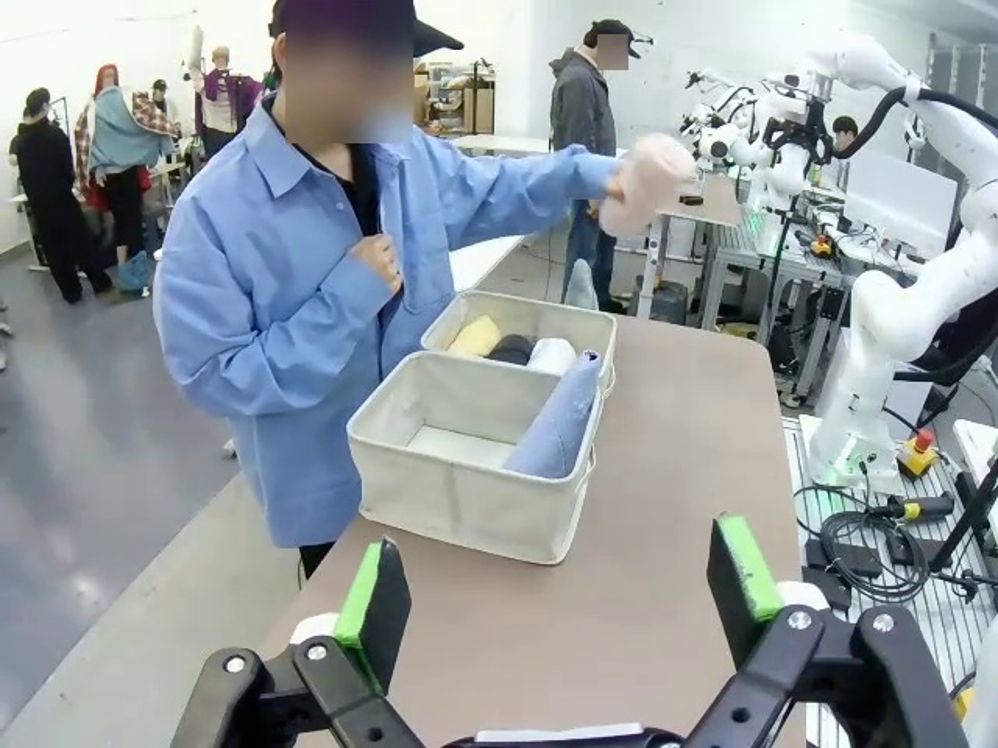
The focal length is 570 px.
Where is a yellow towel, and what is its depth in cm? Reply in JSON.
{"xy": [479, 335], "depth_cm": 98.3}
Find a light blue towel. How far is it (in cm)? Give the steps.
Position in the image: (546, 452)
Opposite edges: (544, 407), (583, 433)
Size in the image = √((583 − 544)² + (433 − 407)²) = 47 px
Physical size ≈ 5.9 cm
Distance = focal length × physical size / size in the image = 570 × 5.9 / 47 = 71.6 cm
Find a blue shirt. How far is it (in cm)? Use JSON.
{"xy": [283, 331], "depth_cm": 67.5}
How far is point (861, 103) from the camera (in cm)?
339.9
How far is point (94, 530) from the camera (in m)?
1.713
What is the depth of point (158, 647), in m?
1.348
